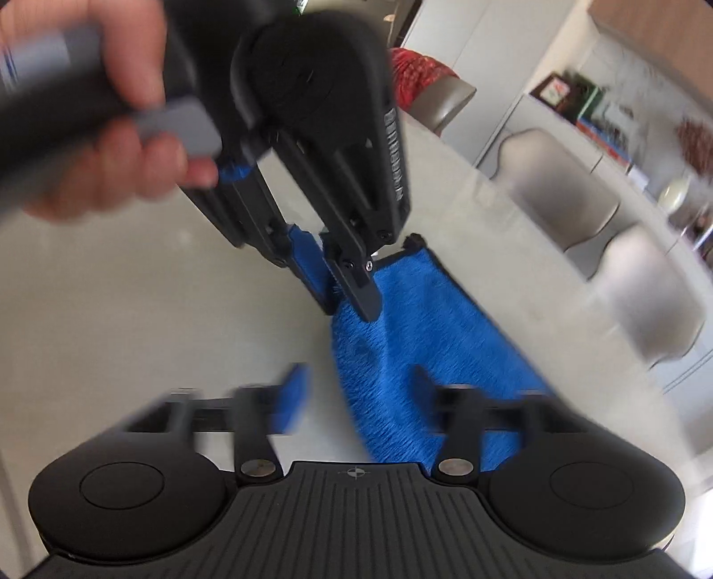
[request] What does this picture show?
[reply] A black gripper pinches a piece of blue fabric on a pale table, with another black gripper at the bottom edge, a hand at the upper left and chairs in the background.
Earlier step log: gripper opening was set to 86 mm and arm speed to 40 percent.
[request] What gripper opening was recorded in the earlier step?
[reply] 86 mm
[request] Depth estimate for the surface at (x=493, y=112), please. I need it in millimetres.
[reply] Roughly 1184 millimeters.
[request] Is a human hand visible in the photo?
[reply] Yes, part of a hand can be seen at the upper left.
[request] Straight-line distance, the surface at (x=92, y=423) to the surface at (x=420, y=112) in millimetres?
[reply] I'd say 1153 millimeters.
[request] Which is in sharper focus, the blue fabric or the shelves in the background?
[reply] The blue fabric is sharper, while the background shelves are blurry.
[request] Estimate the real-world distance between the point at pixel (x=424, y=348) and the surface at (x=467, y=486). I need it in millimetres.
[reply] They're about 176 millimeters apart.
